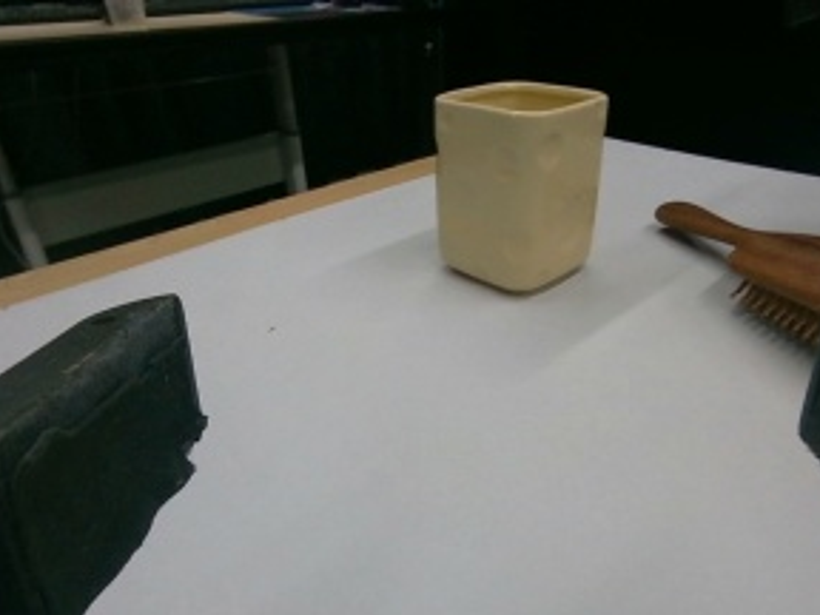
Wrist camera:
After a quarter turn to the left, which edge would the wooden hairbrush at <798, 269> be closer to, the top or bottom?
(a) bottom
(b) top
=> (b) top
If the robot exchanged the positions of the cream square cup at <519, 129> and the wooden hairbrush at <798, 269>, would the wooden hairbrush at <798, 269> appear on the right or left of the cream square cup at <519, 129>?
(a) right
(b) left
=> (b) left
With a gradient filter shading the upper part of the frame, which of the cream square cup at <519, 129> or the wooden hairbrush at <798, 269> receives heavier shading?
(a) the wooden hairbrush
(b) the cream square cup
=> (b) the cream square cup
